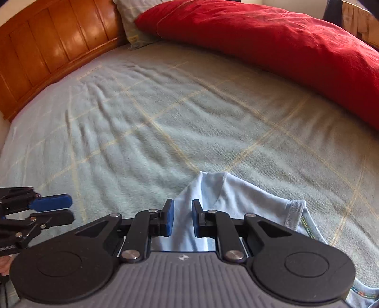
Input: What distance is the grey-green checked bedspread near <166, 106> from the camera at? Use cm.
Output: 31.3 centimetres
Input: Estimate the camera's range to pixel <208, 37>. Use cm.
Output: 41.8 centimetres
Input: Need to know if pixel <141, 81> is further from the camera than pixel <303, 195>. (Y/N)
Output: Y
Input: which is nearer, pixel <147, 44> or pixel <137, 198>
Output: pixel <137, 198>
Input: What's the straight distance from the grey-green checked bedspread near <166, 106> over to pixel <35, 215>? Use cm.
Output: 27.2 centimetres
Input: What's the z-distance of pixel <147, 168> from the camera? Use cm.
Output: 23.3 centimetres
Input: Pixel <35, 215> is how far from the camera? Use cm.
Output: 13.5 centimetres
